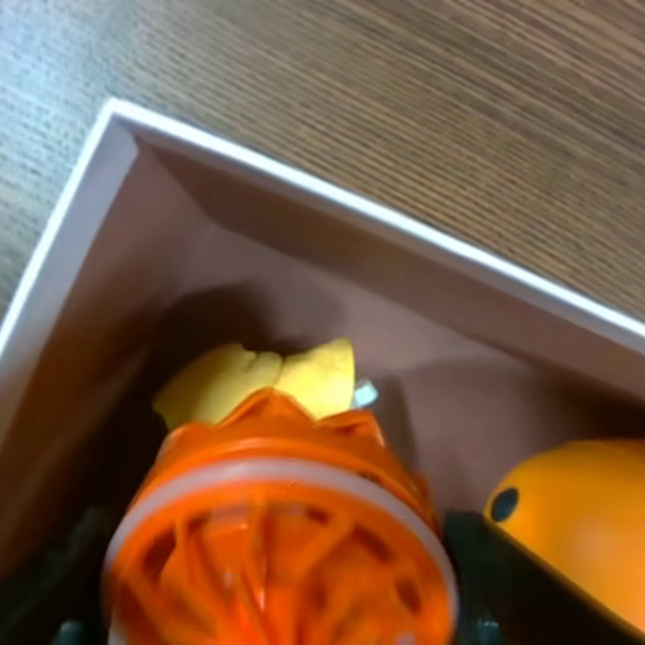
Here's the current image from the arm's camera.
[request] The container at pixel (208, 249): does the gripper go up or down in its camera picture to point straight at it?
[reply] up
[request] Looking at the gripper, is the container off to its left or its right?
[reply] left
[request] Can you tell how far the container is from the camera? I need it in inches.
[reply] 6.6
